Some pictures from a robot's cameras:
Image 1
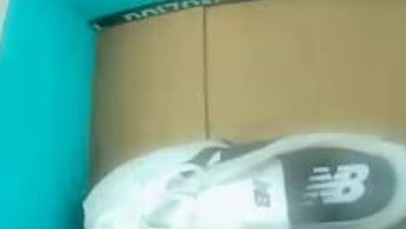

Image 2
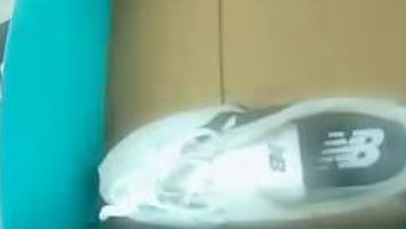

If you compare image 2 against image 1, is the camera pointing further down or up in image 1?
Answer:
up
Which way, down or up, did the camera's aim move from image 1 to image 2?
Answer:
down
